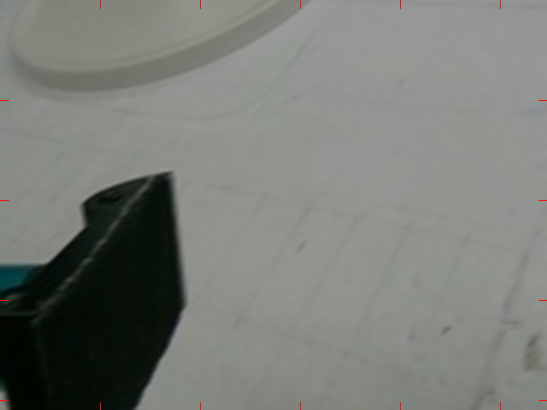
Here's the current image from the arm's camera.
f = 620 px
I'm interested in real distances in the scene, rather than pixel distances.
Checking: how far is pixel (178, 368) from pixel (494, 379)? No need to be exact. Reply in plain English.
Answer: Close to 9 cm.
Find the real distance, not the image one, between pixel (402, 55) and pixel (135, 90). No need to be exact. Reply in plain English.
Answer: Around 13 cm, point to point.
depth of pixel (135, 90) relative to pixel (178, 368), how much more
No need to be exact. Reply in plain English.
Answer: 12 cm more distance.
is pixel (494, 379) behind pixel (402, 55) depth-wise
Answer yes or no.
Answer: No
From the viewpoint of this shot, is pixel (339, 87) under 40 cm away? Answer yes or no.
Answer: Yes
